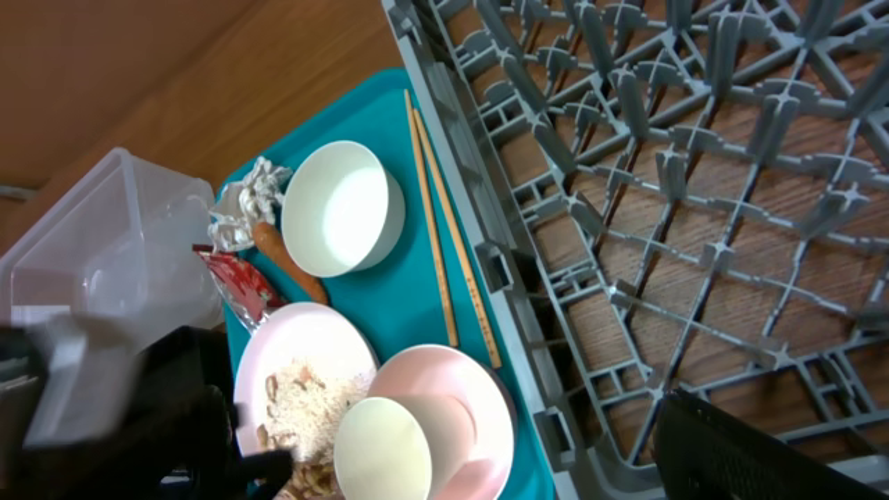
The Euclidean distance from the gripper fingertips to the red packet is 40 cm.
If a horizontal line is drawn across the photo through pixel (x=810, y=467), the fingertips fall above it.
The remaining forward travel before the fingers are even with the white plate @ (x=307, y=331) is 29 cm.
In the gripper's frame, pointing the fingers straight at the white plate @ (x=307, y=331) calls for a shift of 13 cm to the left and 18 cm down.
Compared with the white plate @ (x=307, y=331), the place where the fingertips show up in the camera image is lower.
